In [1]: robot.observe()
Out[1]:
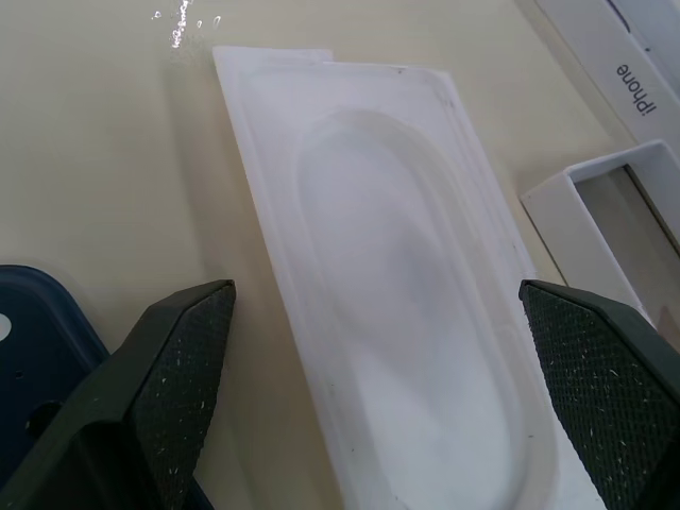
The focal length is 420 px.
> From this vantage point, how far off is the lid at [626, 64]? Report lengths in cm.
23.2
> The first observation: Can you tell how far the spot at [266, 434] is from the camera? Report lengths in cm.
9.1
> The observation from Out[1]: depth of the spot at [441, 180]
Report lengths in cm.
14.5
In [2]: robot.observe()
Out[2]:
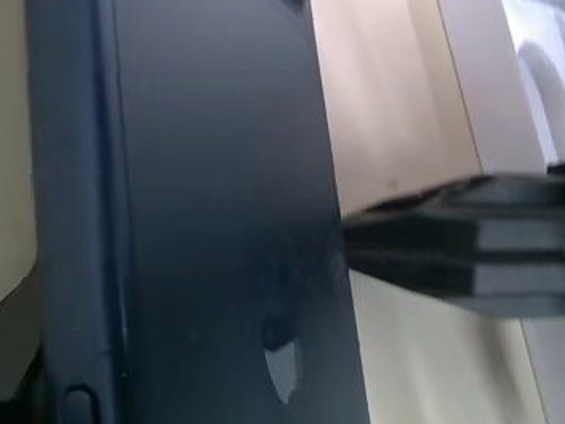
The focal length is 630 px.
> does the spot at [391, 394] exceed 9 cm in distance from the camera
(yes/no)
yes
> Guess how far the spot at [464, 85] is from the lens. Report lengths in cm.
21.8
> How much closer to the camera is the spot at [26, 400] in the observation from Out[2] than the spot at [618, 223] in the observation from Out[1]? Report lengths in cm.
12.8
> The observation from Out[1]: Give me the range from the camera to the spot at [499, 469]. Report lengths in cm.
11.3
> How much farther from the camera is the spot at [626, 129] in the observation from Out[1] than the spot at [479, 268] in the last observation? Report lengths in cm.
10.8
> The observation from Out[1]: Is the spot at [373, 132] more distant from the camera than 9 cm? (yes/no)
yes
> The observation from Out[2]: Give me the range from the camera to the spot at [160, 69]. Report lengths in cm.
7.1
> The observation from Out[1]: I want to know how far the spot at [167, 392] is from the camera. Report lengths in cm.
6.5
